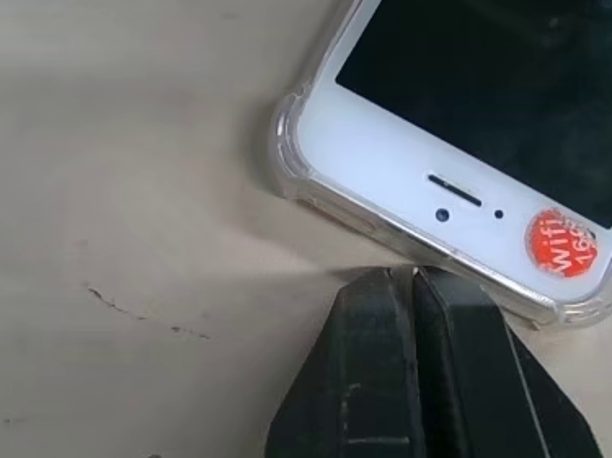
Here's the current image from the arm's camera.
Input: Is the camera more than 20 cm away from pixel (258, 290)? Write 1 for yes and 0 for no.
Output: 0
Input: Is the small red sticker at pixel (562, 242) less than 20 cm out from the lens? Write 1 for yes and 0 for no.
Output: 1
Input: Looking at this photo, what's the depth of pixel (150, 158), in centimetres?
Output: Approximately 10.6 cm
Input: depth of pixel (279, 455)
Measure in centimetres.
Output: Approximately 6.2 cm
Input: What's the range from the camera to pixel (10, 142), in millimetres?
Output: Approximately 106 mm
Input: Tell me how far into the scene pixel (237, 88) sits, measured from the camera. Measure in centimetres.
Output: Approximately 11.0 cm
